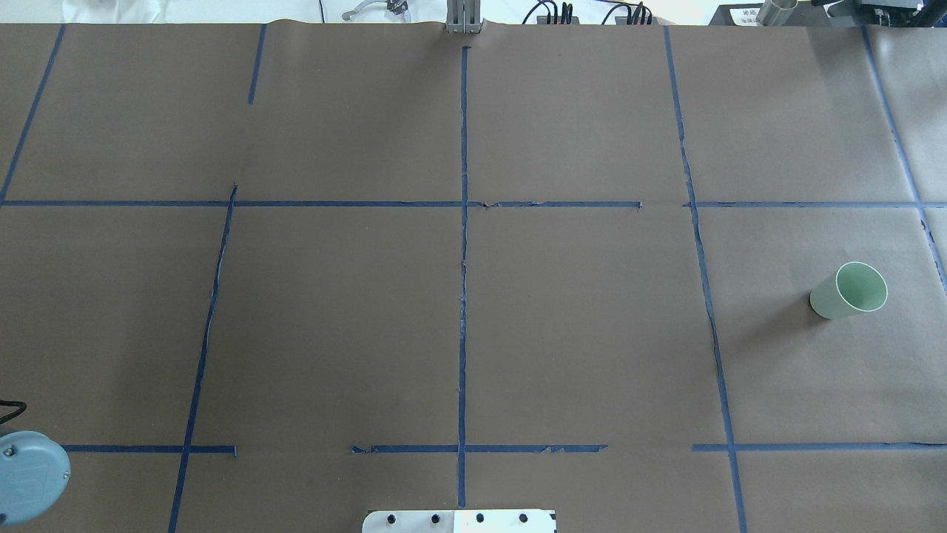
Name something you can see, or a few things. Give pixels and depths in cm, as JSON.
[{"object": "metal cup", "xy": [769, 13], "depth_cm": 107.9}, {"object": "aluminium frame post", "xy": [463, 15], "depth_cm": 99.1}]
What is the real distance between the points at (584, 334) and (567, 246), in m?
0.150
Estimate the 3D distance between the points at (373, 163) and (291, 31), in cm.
34.7
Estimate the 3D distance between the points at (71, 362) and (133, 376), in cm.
10.2
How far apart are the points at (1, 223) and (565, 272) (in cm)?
95.1
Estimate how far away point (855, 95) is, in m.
0.984
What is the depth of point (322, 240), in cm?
87.1
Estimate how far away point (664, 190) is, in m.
0.910
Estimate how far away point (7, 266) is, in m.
0.851
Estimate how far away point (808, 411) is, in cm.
78.6
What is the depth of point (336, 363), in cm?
79.7
